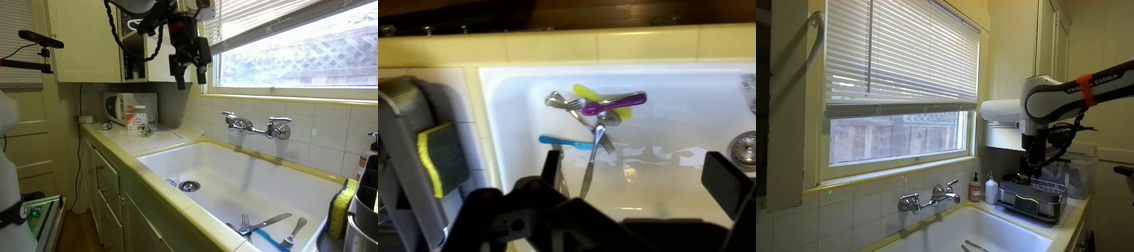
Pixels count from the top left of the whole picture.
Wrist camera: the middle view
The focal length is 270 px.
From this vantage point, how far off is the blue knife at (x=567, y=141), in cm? It's about 70.2 centimeters away.
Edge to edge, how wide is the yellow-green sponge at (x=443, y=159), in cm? Close to 7.8 centimeters.
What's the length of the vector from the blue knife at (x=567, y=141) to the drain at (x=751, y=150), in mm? roughly 448 millimeters
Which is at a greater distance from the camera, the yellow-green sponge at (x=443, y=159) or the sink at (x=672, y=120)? The sink sits farther back.
